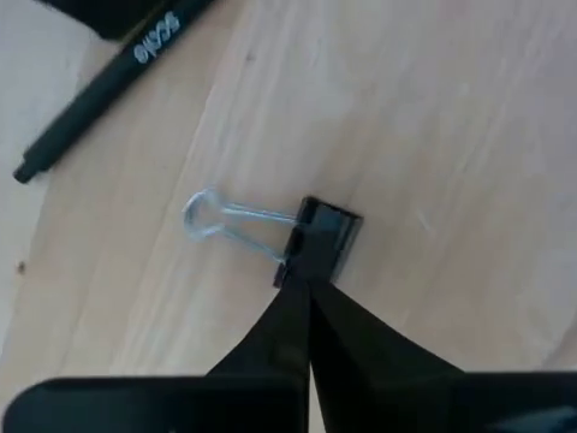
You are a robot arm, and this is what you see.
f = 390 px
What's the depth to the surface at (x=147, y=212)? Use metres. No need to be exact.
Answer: 0.14 m
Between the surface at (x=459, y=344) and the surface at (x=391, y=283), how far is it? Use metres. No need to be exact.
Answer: 0.03 m
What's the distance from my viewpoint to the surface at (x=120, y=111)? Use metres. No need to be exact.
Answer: 0.13 m
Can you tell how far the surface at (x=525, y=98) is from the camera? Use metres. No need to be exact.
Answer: 0.12 m
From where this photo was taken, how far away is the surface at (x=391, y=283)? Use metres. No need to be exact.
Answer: 0.13 m
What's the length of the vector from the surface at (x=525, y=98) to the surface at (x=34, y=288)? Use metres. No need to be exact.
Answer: 0.18 m
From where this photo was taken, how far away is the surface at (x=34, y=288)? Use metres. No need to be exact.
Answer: 0.14 m
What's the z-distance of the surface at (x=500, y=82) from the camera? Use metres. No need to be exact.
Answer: 0.12 m
